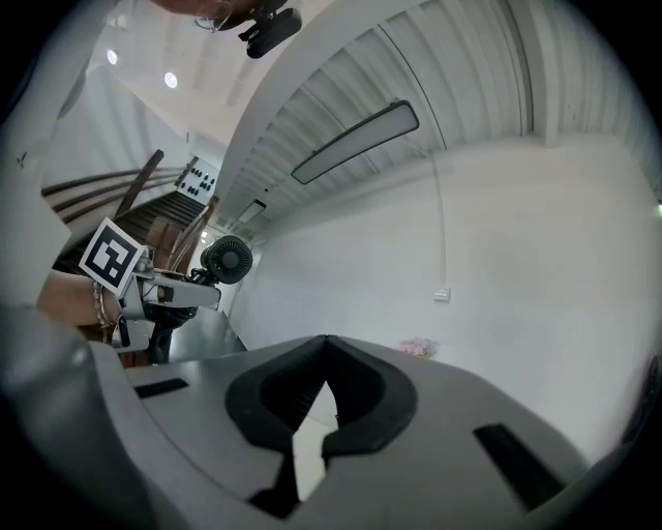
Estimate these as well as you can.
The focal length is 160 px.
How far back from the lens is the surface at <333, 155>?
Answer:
1.13 m.
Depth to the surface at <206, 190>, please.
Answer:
5.22 m.
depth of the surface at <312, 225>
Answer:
2.14 m.
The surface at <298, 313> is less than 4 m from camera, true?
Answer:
Yes.
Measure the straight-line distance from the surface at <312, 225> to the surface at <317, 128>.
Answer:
1.19 m.
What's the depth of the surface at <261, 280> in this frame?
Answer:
2.76 m.
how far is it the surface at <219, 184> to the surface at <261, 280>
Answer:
1.82 m.
